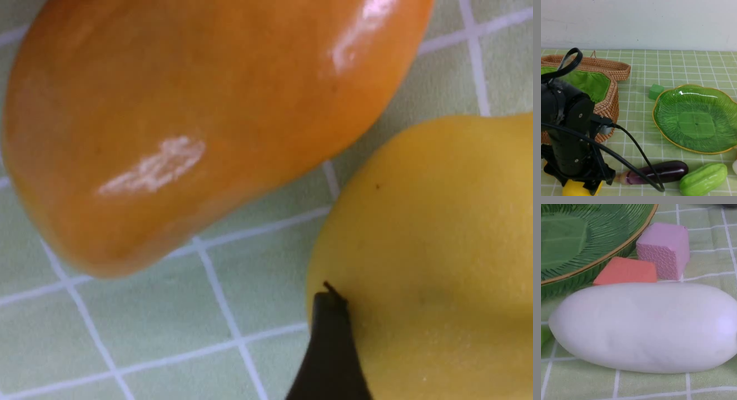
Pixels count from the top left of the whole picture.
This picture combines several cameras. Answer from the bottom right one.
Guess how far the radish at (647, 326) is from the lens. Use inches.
Somewhere near 9.7 in.
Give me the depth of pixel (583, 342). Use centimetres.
That's 25.9 cm.
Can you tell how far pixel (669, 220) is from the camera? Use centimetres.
Roughly 41.6 cm from the viewpoint.
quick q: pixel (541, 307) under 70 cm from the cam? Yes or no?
yes
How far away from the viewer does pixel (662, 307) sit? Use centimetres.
About 24.8 cm from the camera.
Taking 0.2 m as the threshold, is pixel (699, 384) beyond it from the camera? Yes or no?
yes
